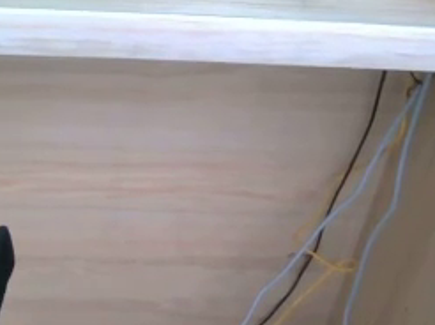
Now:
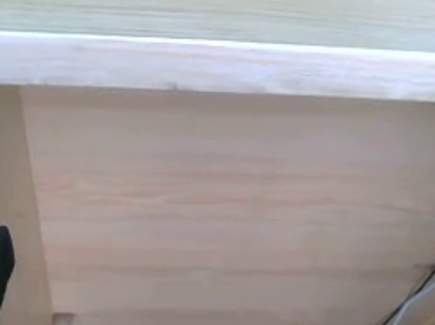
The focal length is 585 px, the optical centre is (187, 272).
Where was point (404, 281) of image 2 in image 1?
[281, 271]
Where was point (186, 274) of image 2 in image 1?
[57, 261]
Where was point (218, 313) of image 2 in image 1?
[99, 301]
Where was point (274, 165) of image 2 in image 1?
[117, 152]
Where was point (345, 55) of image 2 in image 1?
out of view
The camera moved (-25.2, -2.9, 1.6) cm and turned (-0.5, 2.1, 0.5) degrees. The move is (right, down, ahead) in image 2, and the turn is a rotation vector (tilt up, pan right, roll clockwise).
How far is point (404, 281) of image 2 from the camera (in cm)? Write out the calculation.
Match in image 1: (281, 271)
Lens distortion: small
With the camera's turn undone = (281, 271) rotated by (0.5, -2.1, -0.5) degrees = (259, 265)
Parallax in x = 259 − 404 = -145 px
Pixels from centre = 259 − 187 = 72 px
Depth = (focal length × move right − pixels from centre × move ahead) ÷ parallax = (585 × (-25.2) − 72 × 1.6) ÷ (-145) = (-14742 − 115.2) ÷ (-145) = -14857.2 ÷ (-145) = 102.5 cm
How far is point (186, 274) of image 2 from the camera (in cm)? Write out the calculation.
Match in image 1: (57, 261)
Lens distortion: small
With the camera's turn undone = (57, 261) rotated by (0.5, -2.1, -0.5) degrees = (34, 257)
Parallax in x = 34 − 186 = -152 px
Pixels from centre = 34 − 187 = -153 px
Depth = (focal length × move right − pixels from centre × move ahead) ÷ parallax = (585 × (-25.2) − (-153) × 1.6) ÷ (-152) = (-14742 − (-244.8)) ÷ (-152) = -14497.2 ÷ (-152) = 95.4 cm
